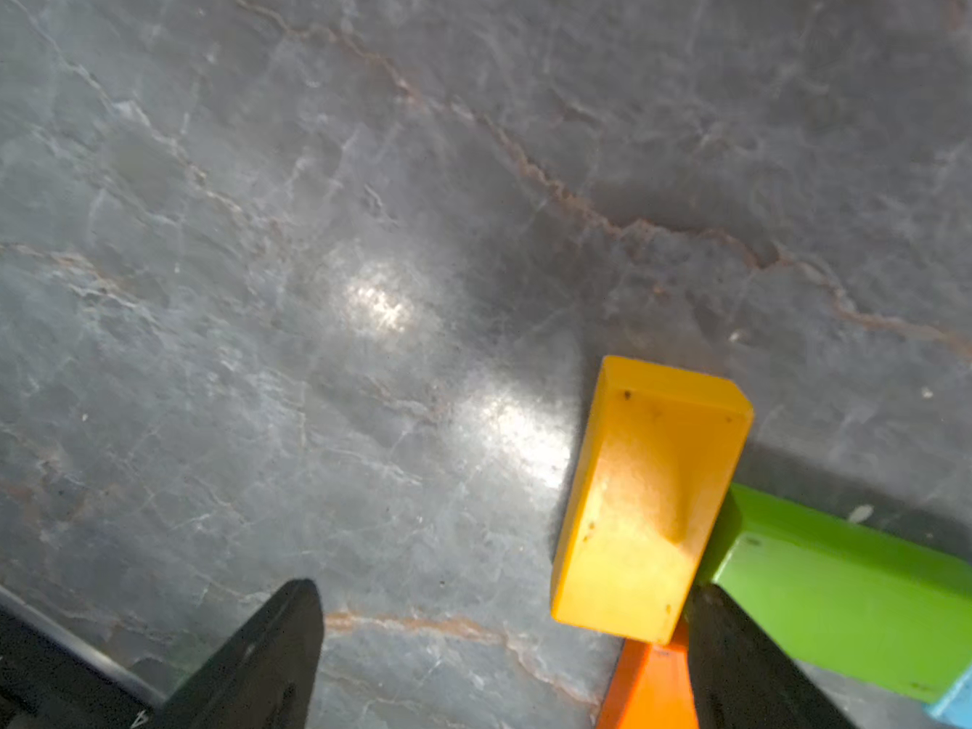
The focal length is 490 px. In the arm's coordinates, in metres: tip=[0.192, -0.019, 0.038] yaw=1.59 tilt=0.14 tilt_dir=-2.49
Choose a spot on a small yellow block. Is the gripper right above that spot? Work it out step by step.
Small yellow block: at (646, 502)
Where the gripper would land: (508, 500)
Error right in the picture ≈ 0.030 m
Error up in the picture ≈ 0.014 m
Picture right, in the arm's axes = (cos(yaw), sin(yaw)) = (cos(1.59), sin(1.59)) = (-0.019, 1.000)
Picture up, in the arm's axes = (-sin(yaw), cos(yaw)) = (-1.000, -0.019)
Move = error right · picture right + error up · picture up = 0.030 · (-0.019, 1.000) + 0.014 · (-1.000, -0.019) = (-0.015, 0.030) m
New position = tip + move = (0.192, -0.019) + (-0.015, 0.030) = (0.177, 0.011) m
Distance to move = √((-0.015)² + 0.030²) = 0.034 m
Lined up (within 0.02 m)? 0.034 ≥ 0.02, so no
